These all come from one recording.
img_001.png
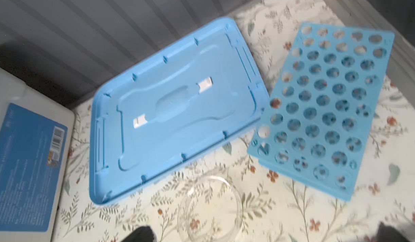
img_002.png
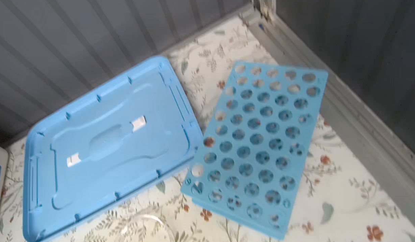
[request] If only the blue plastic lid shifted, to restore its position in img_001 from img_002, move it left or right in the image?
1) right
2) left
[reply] 1
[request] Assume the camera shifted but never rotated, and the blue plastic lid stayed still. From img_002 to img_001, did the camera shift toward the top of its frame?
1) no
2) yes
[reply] 1
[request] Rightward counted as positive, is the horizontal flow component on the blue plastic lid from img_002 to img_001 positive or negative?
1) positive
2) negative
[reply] 1
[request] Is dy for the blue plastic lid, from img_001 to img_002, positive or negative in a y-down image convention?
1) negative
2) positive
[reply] 2
